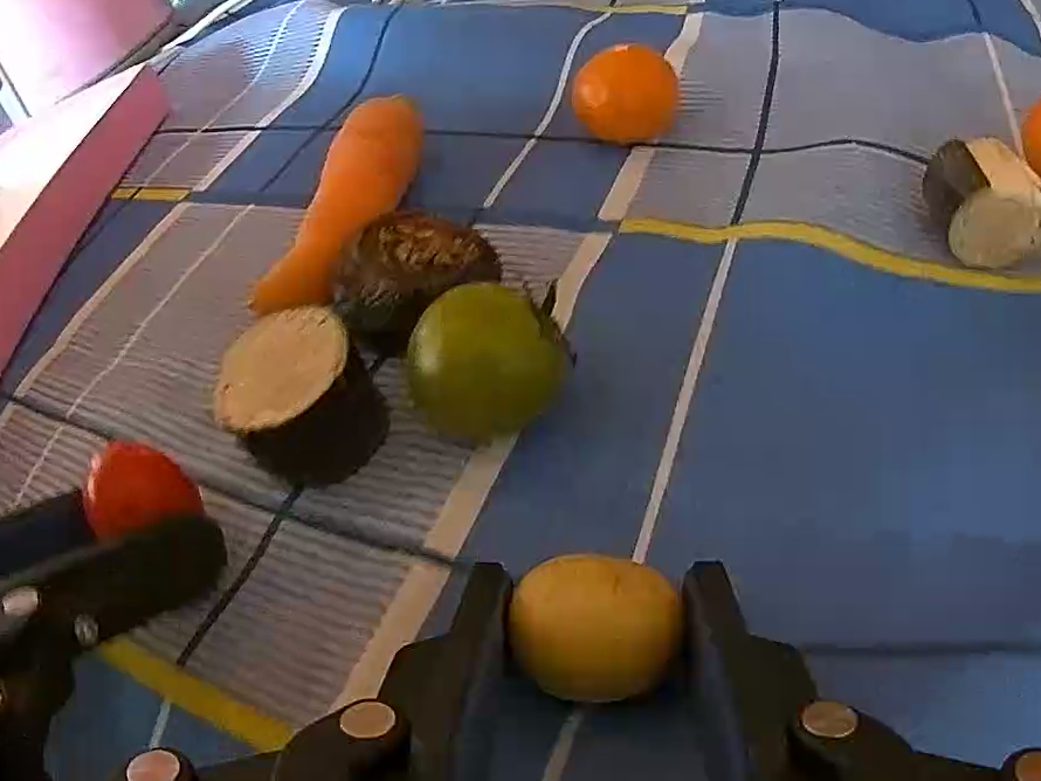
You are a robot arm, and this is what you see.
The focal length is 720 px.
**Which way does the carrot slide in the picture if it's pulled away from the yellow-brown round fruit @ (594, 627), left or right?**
left

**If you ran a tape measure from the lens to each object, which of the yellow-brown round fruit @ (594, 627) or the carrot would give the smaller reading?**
the yellow-brown round fruit

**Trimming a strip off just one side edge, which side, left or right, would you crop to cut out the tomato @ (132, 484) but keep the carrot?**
left

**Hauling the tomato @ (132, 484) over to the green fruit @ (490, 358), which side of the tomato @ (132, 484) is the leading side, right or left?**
right

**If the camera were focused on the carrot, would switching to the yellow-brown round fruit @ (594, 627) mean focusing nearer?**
yes

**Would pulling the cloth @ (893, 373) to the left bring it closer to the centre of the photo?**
yes

